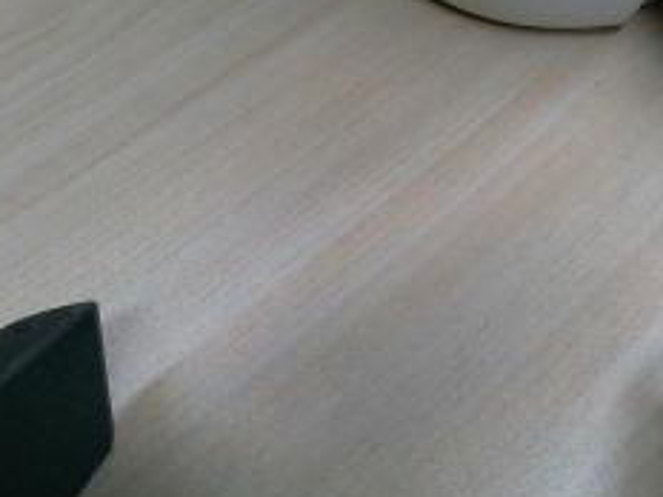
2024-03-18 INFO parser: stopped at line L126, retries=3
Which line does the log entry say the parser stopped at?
L126
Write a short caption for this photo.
Pale wood-grain surface up close
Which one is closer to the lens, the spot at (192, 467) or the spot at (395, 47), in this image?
The spot at (192, 467)
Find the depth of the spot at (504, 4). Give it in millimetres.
134 millimetres
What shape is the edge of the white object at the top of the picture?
Its visible edge is curved.
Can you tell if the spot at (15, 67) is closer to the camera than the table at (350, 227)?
No
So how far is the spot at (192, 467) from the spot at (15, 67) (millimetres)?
97 millimetres
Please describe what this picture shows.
A light wood-grain surface fills most of the view, with a dark angular piece at the lower left and part of a white object at the top right.
